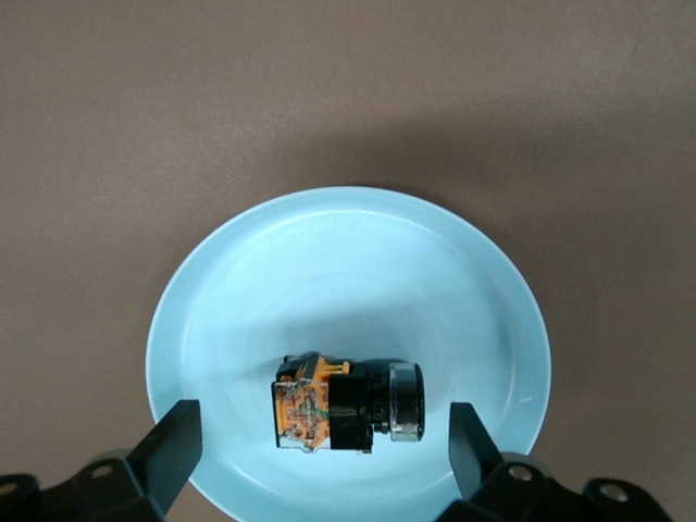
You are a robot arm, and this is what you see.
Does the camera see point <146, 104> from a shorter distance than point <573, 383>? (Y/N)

Y

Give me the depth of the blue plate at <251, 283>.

198 mm

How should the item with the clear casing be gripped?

Gently, across its sides

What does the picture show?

A black and orange electrical-looking part with a clear casing lies on a light blue plate on a brown surface, between two black gripper fingers.

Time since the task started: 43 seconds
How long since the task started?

The task started 43 seconds ago.

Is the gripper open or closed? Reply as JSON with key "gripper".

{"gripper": "open"}

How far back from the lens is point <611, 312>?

203 mm

